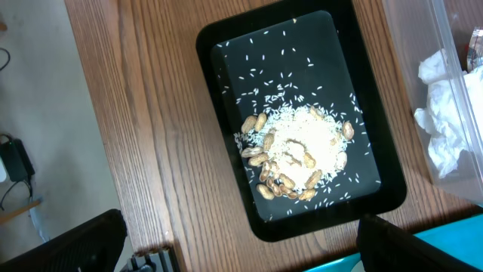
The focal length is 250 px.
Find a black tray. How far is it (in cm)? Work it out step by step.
Pixel: (327, 27)
Endpoints: (224, 139), (378, 92)
Apparent size = √((378 − 224)² + (139 − 92)²) = 161 px
True size ≈ 19.1 cm
Distance = focal length × true size ÷ apparent size = 250 × 19.1 ÷ 161 = 29.7 cm
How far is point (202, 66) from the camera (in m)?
0.31
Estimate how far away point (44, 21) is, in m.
1.19
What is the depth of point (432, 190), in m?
0.32
